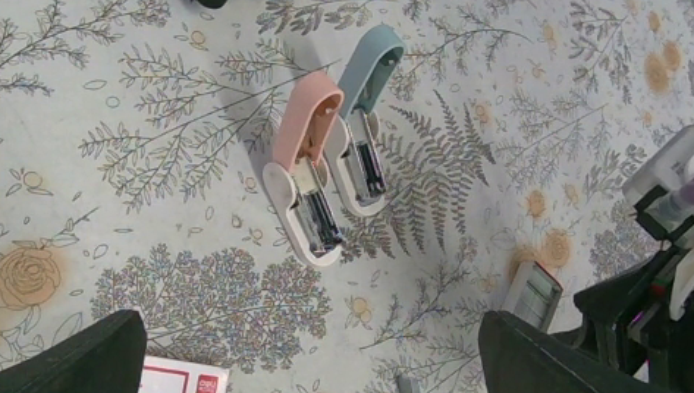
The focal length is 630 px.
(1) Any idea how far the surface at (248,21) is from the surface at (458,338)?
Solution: 23.7 cm
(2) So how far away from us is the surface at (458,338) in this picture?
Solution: 41.3 cm or so.
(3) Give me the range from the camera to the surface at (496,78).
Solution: I'd say 47.9 cm.
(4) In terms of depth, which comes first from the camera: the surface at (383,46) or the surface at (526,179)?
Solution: Looks like the surface at (383,46).
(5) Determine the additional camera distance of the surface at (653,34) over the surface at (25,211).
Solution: It's 34.6 cm farther away.
